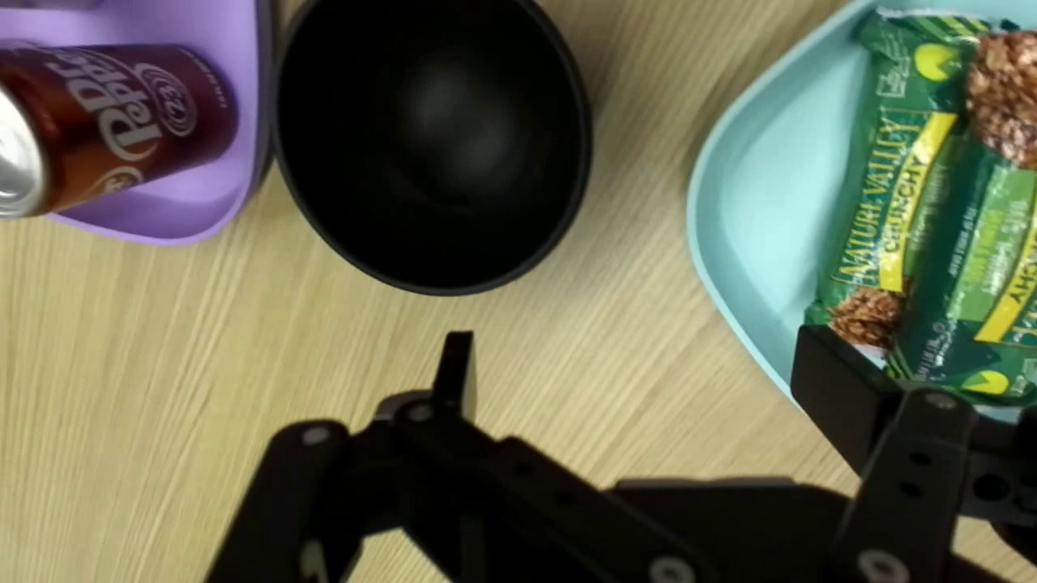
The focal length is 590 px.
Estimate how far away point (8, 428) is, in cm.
42.1
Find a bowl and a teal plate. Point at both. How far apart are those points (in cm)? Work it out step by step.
Bowl: at (429, 162), depth ≈ 26.7 cm
Teal plate: at (753, 186), depth ≈ 25.4 cm
Gap in the image plane ≈ 14.1 cm
Depth gap = 26.7 - 25.4 = 1.3 cm
Straight-line distance = √(gap in the image plane² + depth gap²) = √(14.1² + 1.3²) = 14.2 cm
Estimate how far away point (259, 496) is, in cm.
9.3
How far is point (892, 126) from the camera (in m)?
0.221
